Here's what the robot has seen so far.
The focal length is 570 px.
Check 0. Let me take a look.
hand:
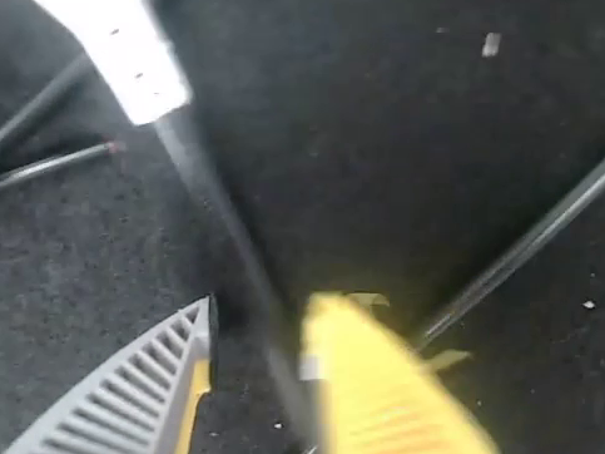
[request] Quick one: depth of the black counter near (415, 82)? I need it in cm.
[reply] about 11 centimeters
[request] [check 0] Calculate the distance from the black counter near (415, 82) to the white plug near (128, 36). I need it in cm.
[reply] about 6 centimeters
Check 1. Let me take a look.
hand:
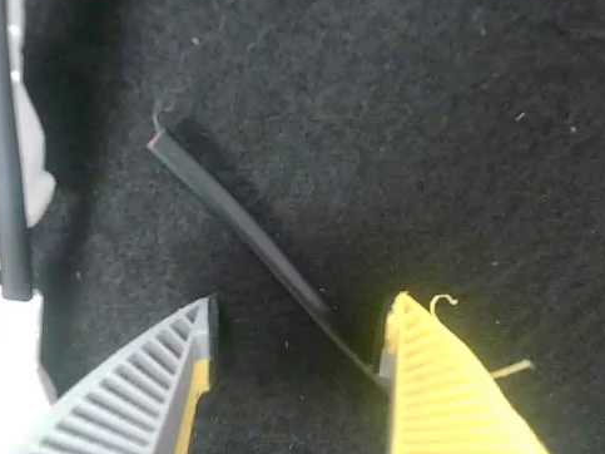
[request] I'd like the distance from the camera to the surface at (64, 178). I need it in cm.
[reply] about 11 centimeters
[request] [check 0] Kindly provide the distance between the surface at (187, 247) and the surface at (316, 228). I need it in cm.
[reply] about 3 centimeters
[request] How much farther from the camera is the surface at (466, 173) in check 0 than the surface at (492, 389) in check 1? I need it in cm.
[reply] 3 centimeters
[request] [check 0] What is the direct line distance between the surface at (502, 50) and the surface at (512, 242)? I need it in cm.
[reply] about 4 centimeters
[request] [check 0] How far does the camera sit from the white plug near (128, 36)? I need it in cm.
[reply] about 11 centimeters
